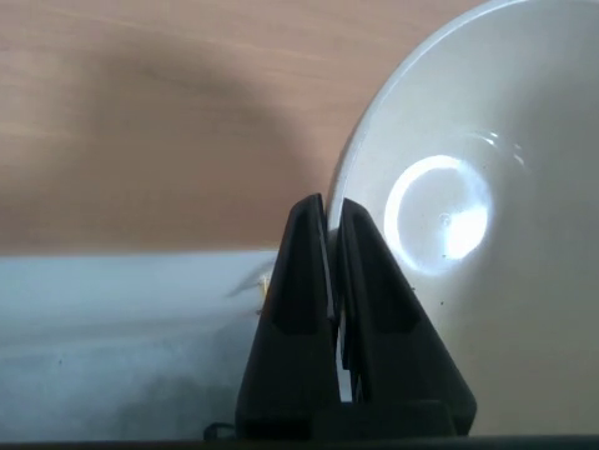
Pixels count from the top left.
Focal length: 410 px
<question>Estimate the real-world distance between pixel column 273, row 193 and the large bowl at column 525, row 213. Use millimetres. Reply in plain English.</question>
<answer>122 mm</answer>
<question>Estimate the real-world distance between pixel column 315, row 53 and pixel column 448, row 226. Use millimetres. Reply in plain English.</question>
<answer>168 mm</answer>
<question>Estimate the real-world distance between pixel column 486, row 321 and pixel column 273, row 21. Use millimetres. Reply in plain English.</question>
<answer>230 mm</answer>
